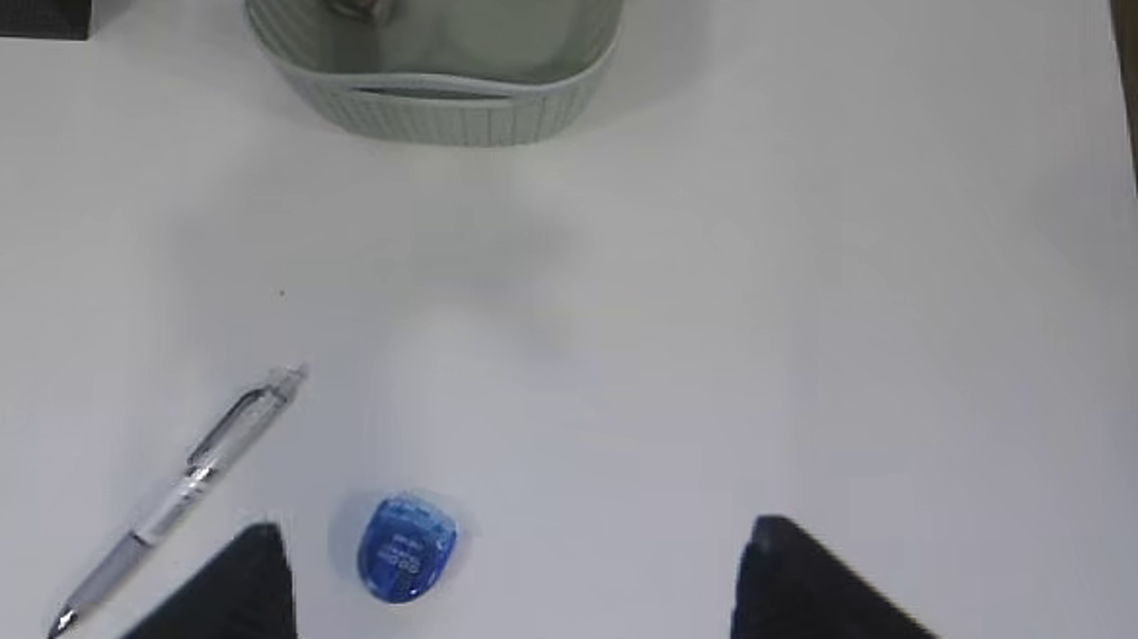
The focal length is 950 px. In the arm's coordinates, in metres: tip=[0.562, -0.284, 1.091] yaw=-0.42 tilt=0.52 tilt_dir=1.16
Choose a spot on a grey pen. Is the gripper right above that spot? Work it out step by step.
Grey pen: at (265, 402)
Where the gripper would land: (498, 465)
Gap right in the image ≈ -0.102 m
Gap up in the image ≈ 0.029 m
Image right, in the arm's axes = (cos(yaw), sin(yaw)) = (cos(-0.42), sin(-0.42)) = (0.913, -0.408)
Image up, in the arm's axes = (-sin(yaw), cos(yaw)) = (0.408, 0.913)
Move = gap right · image right + gap up · image up = -0.102 · (0.913, -0.408) + 0.029 · (0.408, 0.913) = (-0.081, 0.068) m
New position = tip + move = (0.562, -0.284) + (-0.081, 0.068) = (0.481, -0.216) m
Length of the move = √((-0.081)² + 0.068²) = 0.106 m
Lined up (within 0.02 m)? 0.106 ≥ 0.02, so no
